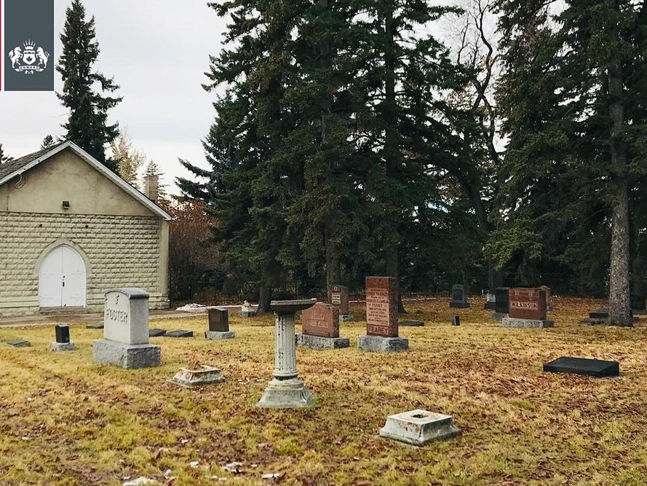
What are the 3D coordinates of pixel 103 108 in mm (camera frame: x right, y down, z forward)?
(-13706, -8353, 35923)

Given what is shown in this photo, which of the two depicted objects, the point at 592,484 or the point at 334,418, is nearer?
the point at 592,484

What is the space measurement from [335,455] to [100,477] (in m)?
2.37

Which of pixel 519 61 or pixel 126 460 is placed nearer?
pixel 126 460

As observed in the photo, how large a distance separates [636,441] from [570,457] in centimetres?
100

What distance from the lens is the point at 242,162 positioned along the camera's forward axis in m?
24.9

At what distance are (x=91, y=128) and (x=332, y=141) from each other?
20.4 metres

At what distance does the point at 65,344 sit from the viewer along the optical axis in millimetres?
13539

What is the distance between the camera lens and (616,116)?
61.0ft

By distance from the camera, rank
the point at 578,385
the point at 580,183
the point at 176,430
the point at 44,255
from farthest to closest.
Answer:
the point at 44,255
the point at 580,183
the point at 578,385
the point at 176,430

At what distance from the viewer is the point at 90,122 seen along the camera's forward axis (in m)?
35.3

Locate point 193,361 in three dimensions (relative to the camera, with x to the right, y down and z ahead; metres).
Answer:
(-2.61, 2.38, 11.65)

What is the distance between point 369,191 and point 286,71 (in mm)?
5276

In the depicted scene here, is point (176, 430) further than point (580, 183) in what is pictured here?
No

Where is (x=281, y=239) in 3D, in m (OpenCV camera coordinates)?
(-1.63, -0.14, 22.46)

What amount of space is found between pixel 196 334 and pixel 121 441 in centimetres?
1070

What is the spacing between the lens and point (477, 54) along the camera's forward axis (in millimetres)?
32549

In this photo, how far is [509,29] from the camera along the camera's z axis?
22.4 metres

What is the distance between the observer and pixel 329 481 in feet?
18.0

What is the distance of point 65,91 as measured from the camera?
35350 millimetres

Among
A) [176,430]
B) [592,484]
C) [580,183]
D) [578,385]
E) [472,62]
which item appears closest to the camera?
[592,484]

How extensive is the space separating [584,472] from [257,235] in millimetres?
18489

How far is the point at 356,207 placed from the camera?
21.2 m
